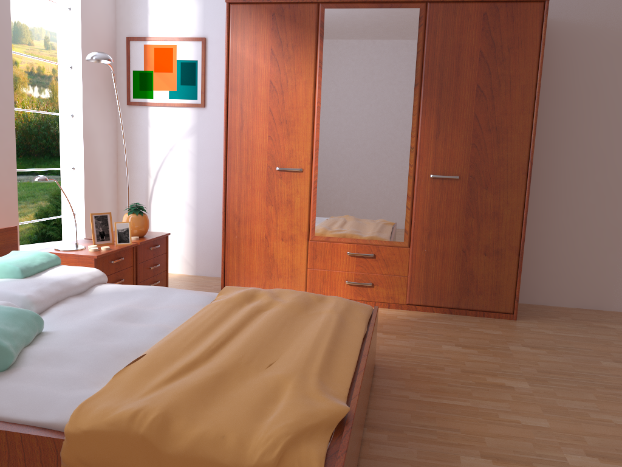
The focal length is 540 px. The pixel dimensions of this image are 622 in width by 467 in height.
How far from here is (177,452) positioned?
1.31 metres

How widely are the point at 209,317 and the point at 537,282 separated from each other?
267cm

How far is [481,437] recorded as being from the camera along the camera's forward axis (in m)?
2.01

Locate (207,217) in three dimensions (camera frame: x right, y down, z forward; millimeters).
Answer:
(-823, -128, 4279)

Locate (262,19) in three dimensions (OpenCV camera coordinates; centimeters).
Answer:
(-32, -140, 353)

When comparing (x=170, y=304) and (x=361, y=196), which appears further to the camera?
(x=361, y=196)

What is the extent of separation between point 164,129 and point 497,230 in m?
2.61

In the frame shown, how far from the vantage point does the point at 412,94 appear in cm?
342

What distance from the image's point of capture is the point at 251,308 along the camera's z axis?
7.62 feet

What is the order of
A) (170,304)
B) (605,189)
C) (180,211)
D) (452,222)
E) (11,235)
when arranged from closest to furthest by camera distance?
1. (170,304)
2. (11,235)
3. (452,222)
4. (605,189)
5. (180,211)

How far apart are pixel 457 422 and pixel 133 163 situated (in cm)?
326

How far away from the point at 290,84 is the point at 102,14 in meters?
1.62

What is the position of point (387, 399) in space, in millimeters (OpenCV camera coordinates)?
(326, 704, 2284)

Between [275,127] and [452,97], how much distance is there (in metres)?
1.16

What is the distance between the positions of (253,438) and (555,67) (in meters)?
3.38

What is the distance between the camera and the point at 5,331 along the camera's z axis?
5.72ft

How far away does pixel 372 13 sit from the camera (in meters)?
3.40

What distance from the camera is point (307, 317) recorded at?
231 cm

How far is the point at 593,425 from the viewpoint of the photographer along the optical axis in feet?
7.01

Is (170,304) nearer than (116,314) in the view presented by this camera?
No

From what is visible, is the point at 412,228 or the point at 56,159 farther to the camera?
the point at 56,159

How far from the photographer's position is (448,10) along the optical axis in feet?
10.9

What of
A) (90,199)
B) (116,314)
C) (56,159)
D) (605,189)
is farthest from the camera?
(56,159)
